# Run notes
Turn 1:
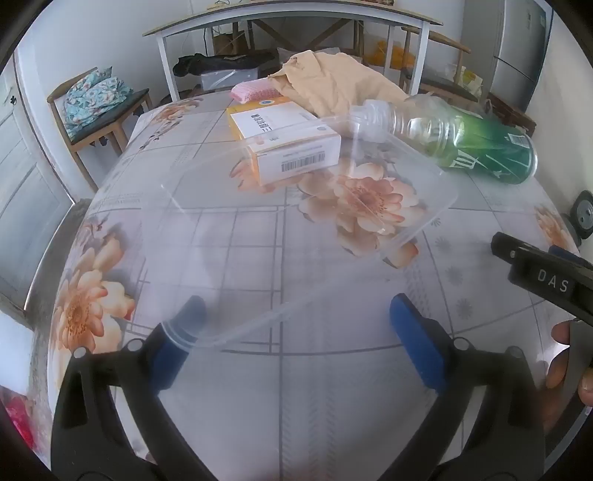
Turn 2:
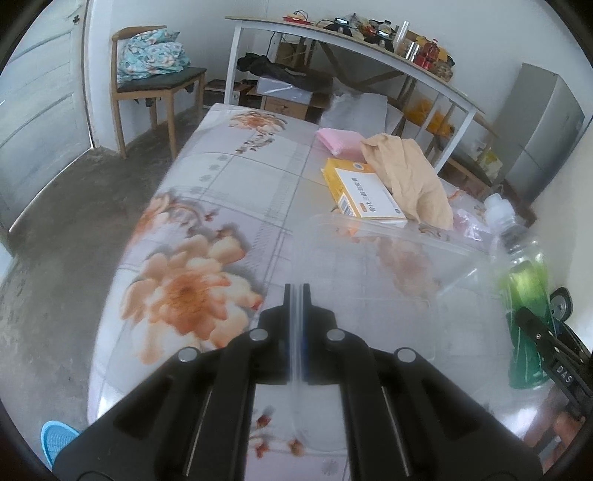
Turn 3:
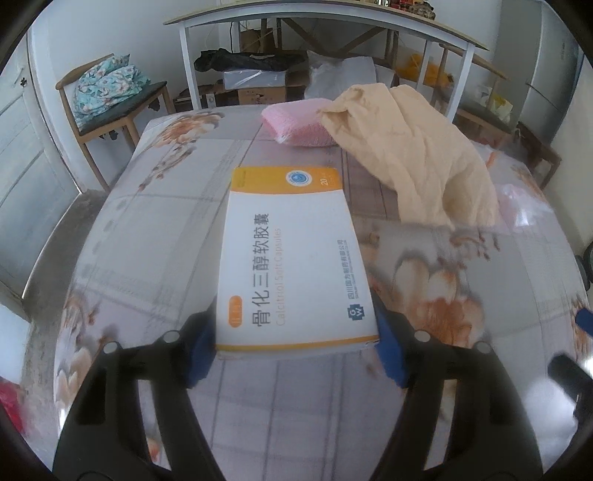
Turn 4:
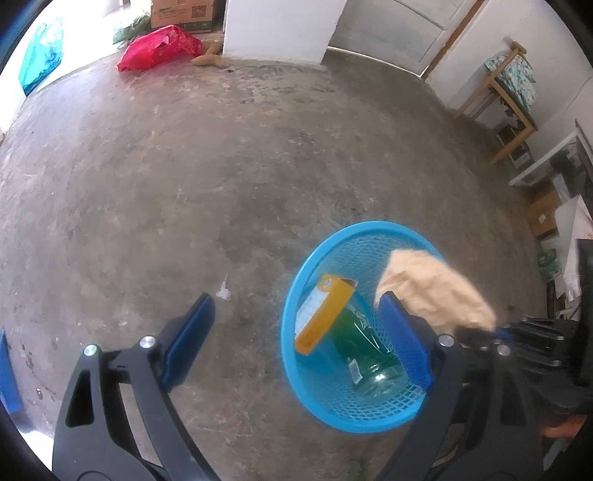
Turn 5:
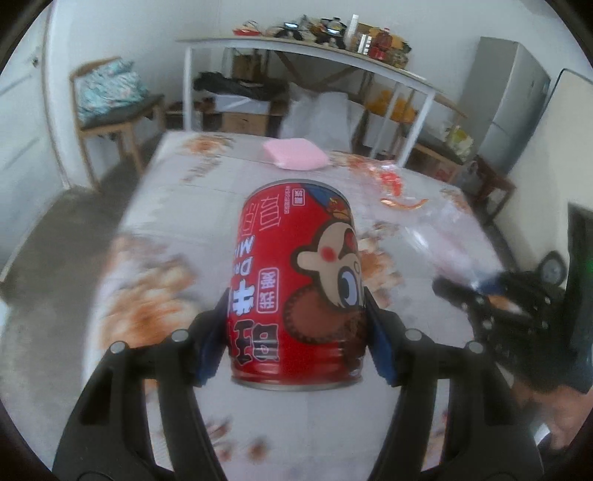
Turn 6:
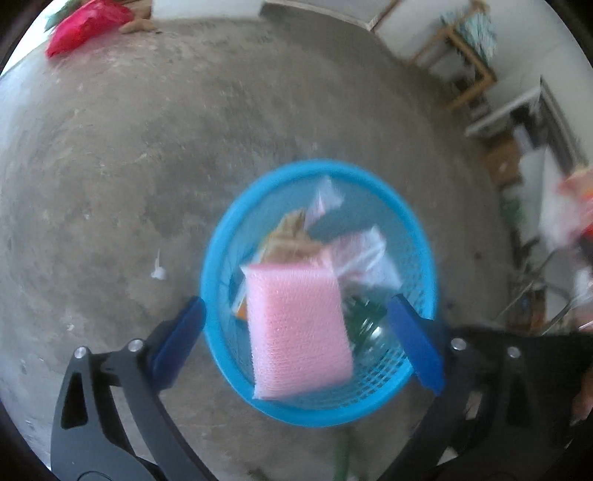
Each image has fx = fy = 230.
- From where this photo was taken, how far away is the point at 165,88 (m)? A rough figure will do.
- Approx. 0.37 meters.
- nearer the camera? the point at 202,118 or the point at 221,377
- The point at 221,377.
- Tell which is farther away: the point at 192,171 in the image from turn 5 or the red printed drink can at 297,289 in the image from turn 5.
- The point at 192,171 in the image from turn 5.
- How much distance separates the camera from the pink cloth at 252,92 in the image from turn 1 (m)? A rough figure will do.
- Approx. 0.24 meters.
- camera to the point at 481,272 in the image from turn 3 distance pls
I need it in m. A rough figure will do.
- Approx. 0.14 meters.
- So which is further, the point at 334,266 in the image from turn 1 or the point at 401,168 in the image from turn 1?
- The point at 401,168 in the image from turn 1.
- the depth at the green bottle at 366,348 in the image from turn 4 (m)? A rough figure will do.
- Approx. 0.26 meters.
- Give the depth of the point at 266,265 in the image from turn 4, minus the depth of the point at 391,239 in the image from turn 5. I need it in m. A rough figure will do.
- 0.13 meters.
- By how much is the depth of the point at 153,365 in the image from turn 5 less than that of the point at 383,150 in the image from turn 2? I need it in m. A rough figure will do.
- 0.22 meters.
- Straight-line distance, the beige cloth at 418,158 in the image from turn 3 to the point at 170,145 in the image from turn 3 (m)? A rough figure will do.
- Approx. 0.26 meters.
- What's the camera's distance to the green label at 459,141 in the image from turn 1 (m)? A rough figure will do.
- Approx. 0.15 meters.
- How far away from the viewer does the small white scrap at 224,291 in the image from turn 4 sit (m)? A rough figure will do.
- Approx. 0.40 meters.
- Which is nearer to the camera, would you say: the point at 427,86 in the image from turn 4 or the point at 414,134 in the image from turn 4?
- The point at 414,134 in the image from turn 4.
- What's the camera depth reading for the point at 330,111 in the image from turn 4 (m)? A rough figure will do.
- Approx. 0.65 meters.
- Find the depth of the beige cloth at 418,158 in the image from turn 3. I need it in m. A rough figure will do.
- Approx. 0.12 meters.
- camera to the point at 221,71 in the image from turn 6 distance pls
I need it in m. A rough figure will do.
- Approx. 0.44 meters.
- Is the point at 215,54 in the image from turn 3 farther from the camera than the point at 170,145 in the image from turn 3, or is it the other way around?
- The point at 215,54 in the image from turn 3.
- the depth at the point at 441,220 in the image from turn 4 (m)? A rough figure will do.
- Approx. 0.61 meters.
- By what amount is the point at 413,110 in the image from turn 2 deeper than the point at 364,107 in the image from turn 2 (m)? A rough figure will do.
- Approx. 0.34 meters.
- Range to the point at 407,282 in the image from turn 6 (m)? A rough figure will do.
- Approx. 0.26 meters.
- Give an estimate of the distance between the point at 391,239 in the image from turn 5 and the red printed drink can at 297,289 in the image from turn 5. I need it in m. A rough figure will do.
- Approx. 0.25 meters.
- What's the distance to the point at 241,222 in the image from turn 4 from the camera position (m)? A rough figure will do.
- Approx. 0.45 meters.
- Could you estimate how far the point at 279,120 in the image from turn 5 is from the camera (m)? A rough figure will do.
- Approx. 1.20 meters.
